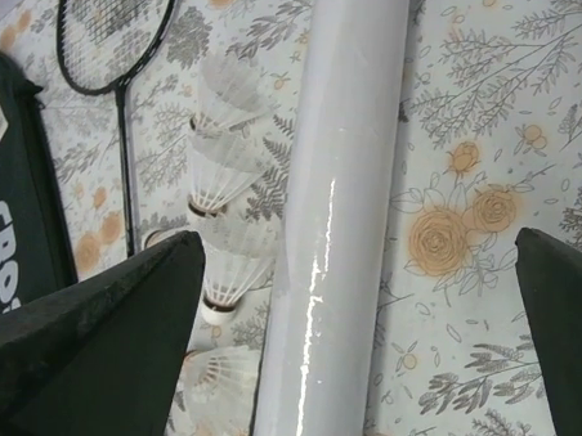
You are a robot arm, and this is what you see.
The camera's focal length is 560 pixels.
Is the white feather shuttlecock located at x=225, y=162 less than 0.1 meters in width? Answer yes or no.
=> Yes
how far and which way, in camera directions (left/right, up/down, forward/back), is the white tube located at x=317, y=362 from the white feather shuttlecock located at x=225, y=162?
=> 0.083 meters to the right; 0.118 meters down; 0.125 meters back
